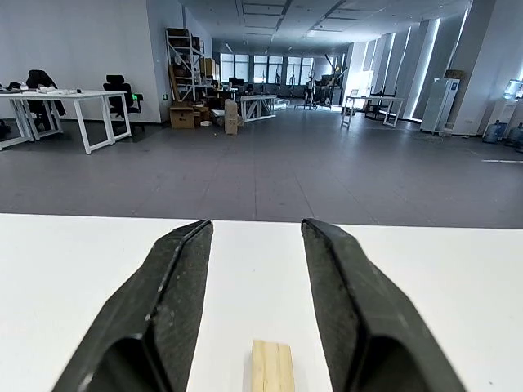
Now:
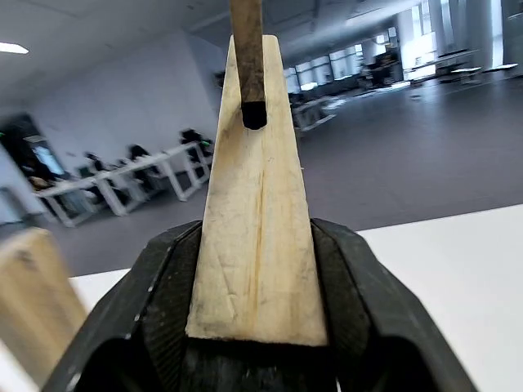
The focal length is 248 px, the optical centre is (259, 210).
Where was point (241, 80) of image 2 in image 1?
moved
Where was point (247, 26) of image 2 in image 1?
moved
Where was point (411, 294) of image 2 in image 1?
on the gripper
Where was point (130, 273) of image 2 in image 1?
on the gripper
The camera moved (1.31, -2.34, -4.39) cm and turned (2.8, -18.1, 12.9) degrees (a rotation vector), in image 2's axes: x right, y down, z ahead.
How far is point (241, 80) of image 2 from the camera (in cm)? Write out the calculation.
Same point in image 1: it moved, so can't triangulate
Depth ≈ 10.3 cm
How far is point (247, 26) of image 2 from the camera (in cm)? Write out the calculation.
Same point in image 1: it moved, so can't triangulate
Depth ≈ 9.0 cm
